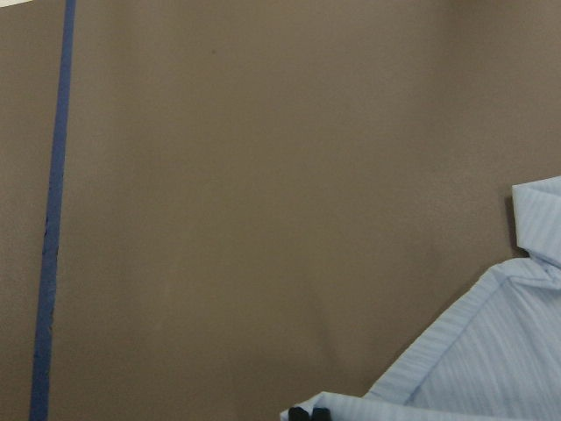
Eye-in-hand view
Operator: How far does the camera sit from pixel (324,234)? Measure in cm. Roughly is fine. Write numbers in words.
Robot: twenty-four centimetres
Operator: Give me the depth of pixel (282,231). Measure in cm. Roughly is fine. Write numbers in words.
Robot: twenty-five centimetres
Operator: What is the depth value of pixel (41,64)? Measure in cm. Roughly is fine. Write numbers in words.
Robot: thirty-four centimetres
